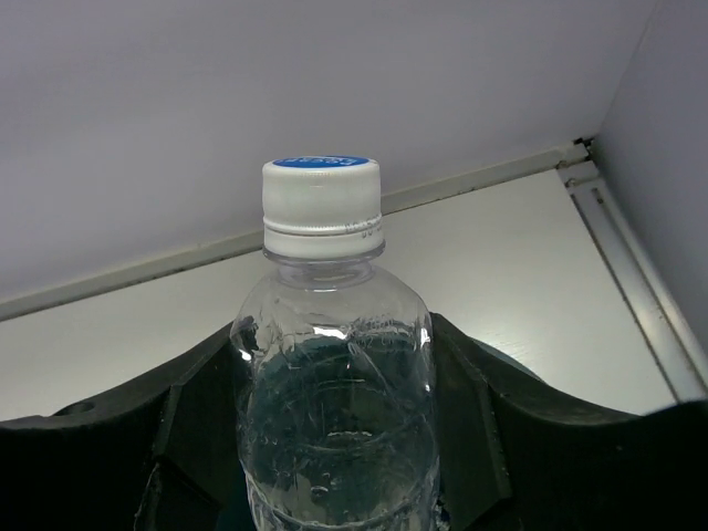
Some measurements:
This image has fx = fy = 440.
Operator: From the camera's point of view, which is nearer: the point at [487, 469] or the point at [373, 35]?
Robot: the point at [487, 469]
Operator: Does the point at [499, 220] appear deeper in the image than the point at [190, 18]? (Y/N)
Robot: Y
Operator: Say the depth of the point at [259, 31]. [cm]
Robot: 35.4cm
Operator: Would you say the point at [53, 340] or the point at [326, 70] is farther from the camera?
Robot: the point at [53, 340]
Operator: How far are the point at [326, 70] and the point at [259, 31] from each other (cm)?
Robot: 7.0cm
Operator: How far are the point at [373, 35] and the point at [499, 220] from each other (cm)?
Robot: 26.0cm
